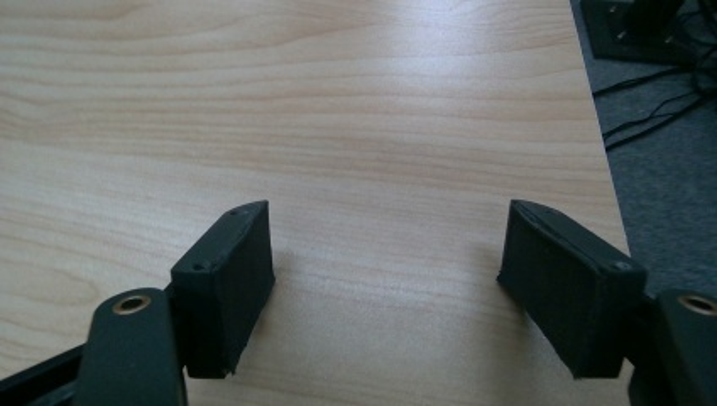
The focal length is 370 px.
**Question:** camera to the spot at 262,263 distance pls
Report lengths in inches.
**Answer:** 3.4 in

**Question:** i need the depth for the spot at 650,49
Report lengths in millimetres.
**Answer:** 1259 mm

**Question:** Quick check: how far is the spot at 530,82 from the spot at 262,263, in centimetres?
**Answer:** 12.9 cm

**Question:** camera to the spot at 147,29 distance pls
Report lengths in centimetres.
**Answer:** 16.5 cm

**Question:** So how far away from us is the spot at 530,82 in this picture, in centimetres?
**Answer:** 15.0 cm

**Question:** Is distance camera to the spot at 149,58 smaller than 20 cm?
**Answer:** Yes

